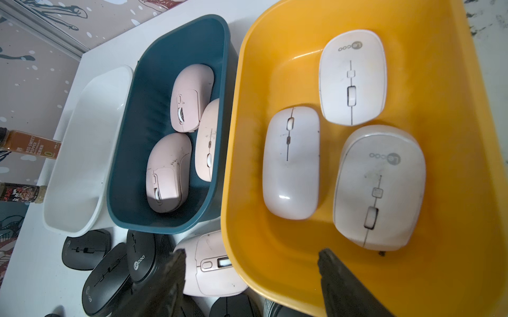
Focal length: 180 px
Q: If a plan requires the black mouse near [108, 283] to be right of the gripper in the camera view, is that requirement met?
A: no
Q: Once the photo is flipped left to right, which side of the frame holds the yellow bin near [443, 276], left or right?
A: left
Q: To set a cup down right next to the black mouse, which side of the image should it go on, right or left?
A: left
